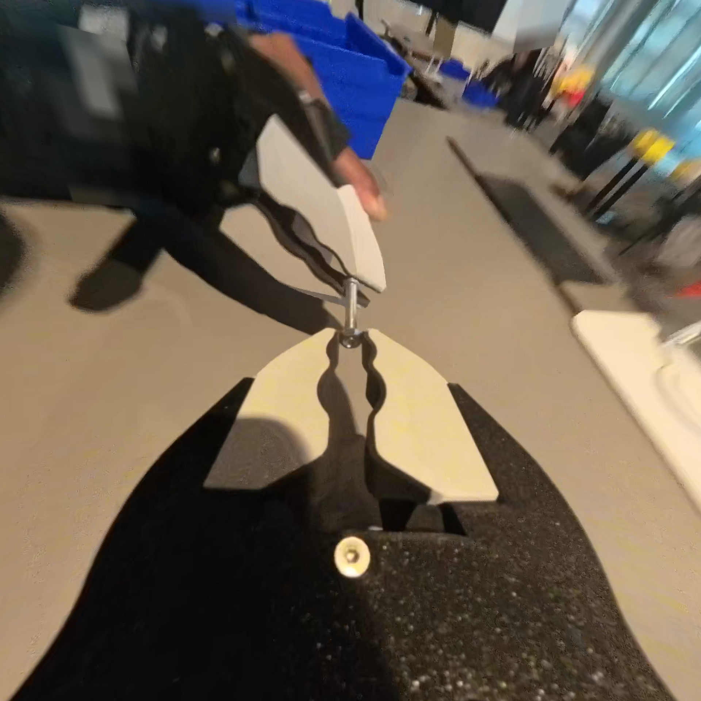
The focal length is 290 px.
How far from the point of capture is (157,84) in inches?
5.11

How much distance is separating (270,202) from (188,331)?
0.10 m

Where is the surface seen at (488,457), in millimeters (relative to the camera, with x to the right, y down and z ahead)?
(32, 25, 69)

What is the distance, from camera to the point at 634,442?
23.6cm

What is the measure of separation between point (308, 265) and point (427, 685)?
0.505 ft

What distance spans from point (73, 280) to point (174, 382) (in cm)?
10.4

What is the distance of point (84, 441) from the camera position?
14.7 cm

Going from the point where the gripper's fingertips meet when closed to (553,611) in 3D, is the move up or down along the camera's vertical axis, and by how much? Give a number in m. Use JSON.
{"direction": "down", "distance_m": 0.049}

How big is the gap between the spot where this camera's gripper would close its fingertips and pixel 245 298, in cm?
11.4

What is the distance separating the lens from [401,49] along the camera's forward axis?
3175mm

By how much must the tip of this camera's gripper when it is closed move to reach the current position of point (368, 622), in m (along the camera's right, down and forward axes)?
(0.003, 0.049, -0.101)

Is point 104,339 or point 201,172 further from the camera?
point 104,339

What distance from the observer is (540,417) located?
22.7cm

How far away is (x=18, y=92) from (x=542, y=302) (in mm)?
385

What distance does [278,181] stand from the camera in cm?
14.0

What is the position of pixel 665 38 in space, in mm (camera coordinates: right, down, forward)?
(4798, -4748, 4476)

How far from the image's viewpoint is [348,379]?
204mm

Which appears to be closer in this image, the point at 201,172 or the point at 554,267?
the point at 201,172

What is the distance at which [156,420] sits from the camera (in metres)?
0.16

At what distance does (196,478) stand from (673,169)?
16.460 ft

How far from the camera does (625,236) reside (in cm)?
364.9

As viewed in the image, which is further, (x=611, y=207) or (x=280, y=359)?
(x=611, y=207)

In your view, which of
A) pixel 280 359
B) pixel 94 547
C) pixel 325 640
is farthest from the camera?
pixel 94 547

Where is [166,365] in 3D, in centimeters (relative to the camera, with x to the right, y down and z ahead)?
(-11.2, 0.9, 17.8)

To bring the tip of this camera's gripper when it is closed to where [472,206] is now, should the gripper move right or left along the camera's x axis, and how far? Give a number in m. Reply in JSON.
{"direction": "right", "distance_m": 0.170}

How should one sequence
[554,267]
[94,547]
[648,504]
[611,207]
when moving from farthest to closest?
[611,207], [554,267], [648,504], [94,547]

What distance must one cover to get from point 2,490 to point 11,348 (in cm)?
7.7
